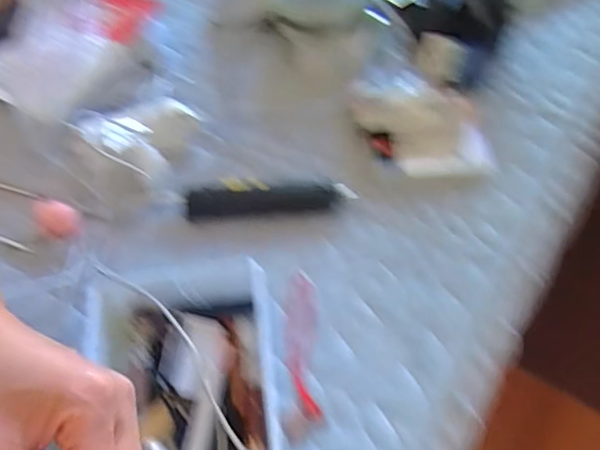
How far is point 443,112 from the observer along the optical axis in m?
0.617

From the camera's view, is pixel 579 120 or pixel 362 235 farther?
pixel 579 120

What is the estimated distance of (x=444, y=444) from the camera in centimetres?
45.4

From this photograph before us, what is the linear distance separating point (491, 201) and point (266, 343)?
10.85 inches

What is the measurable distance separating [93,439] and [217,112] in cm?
50.9

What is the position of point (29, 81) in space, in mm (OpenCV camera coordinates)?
(-316, -167, 650)

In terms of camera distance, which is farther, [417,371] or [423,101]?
[423,101]

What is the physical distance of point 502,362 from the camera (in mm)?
497

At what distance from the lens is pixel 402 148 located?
616 millimetres

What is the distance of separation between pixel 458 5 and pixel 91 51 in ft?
1.479

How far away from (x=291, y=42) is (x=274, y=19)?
36mm

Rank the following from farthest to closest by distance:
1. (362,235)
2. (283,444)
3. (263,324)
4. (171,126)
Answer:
(171,126), (362,235), (263,324), (283,444)

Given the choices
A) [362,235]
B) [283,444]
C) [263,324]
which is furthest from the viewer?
[362,235]

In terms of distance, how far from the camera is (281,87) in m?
0.693

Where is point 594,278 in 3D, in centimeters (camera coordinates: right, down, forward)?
(111.0, 20.1, 209.7)

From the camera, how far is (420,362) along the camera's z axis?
1.614 feet

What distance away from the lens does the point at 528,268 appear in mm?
537

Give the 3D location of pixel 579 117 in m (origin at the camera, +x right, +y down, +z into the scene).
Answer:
(0.330, -0.127, 0.659)

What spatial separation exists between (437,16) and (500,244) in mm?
340

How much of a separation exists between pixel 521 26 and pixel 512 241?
1.247 ft

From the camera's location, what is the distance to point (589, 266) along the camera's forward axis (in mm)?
2077

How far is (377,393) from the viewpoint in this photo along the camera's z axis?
0.475 metres
